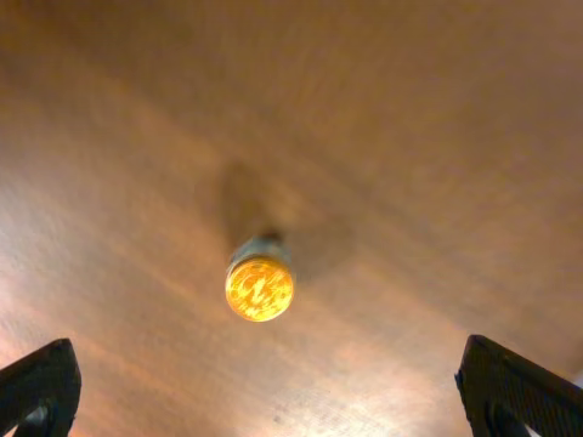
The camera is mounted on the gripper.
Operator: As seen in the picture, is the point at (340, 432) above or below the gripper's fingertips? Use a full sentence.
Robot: In the picture, the point at (340, 432) is below the gripper's fingertips.
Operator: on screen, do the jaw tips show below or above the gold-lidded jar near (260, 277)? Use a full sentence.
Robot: In the camera image, the jaw tips are below the gold-lidded jar near (260, 277).
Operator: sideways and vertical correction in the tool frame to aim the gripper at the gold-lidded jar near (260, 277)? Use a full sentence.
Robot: To line the gripper up with the gold-lidded jar near (260, 277) in its own frame, it should move 8 mm to the left and 64 mm down.
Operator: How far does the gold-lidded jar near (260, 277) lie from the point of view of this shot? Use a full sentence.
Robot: Seen from the camera, the gold-lidded jar near (260, 277) lies at a depth of 239 mm.
